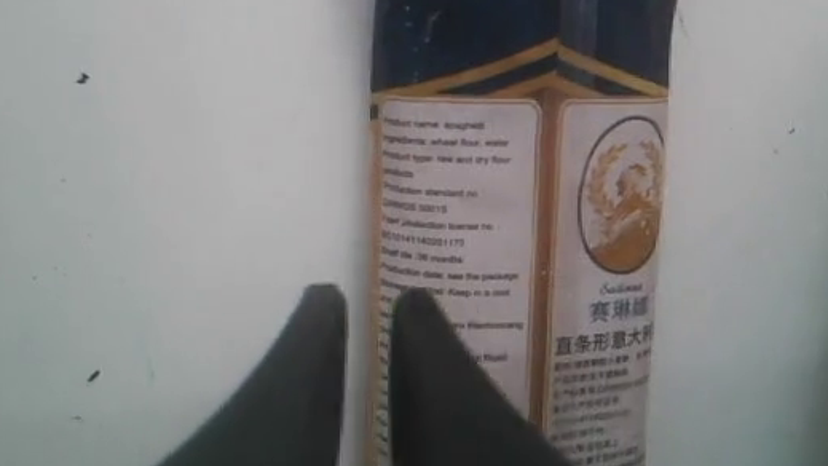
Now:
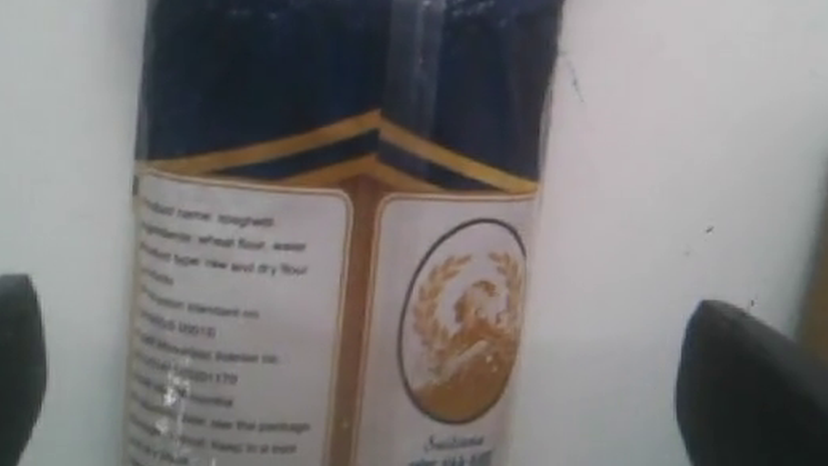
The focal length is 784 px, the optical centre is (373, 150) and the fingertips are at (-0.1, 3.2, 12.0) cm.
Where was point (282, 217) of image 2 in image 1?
[490, 121]
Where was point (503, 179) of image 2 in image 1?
[647, 86]
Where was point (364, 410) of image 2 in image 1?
[556, 263]
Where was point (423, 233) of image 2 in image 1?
[592, 128]
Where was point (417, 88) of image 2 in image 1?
[583, 21]
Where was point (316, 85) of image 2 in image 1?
[511, 23]
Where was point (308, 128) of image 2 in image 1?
[507, 55]
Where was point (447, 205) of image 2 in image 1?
[608, 106]
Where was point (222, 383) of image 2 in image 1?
[454, 246]
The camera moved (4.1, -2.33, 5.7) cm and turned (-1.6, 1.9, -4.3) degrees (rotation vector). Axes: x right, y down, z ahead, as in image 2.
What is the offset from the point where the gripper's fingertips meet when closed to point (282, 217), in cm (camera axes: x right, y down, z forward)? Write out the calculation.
Same point in image 1: (490, 121)
Lens distortion: small
Corrected for the turn = (490, 121) rotated by (1.6, -1.9, 4.3) degrees = (466, 107)
Parallax in x = 466 - 282 = 184 px
Pixels from centre = 466 - 373 = 93 px
Depth = (focal length * move right - pixels from centre * move ahead) / parallax = (784 * 4.1 - 93 * 5.7) / 184 = (3214.4 - 530.1) / 184 = 2684.3 / 184 = 14.6 cm
Right of the camera = (x - centre x) * depth / focal length = (282 - 373) * 14.6 / 784 = -1.7 cm
Down from the camera = (y - centre y) * depth / focal length = (217 - 150) * 14.6 / 784 = 1.2 cm
From the fingertips = (right, down, depth) - fingertips = (-1.7, 1.2, 14.6) - (-0.1, 3.2, 12.0) = (-1.6, -2.0, 2.6) cm
Between the fingers? no
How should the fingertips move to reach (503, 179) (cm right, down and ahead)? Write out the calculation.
Same point in image 1: (647, 86)
Lens distortion: small
Corrected for the turn = (647, 86) rotated by (1.6, -1.9, 4.3) degrees = (624, 84)
Parallax in x = 624 - 503 = 121 px
Pixels from centre = 624 - 373 = 251 px
Depth = (focal length * move right - pixels from centre * move ahead) / parallax = (784 * 4.1 - 251 * 5.7) / 121 = (3214.4 - 1430.7) / 121 = 1783.7 / 121 = 14.7 cm
Right of the camera = (x - centre x) * depth / focal length = (503 - 373) * 14.7 / 784 = 2.4 cm
Down from the camera = (y - centre y) * depth / focal length = (179 - 150) * 14.7 / 784 = 0.5 cm
From the fingertips = (right, down, depth) - fingertips = (2.4, 0.5, 14.7) - (-0.1, 3.2, 12.0) = (2.5, -2.7, 2.7) cm
Between the fingers? no
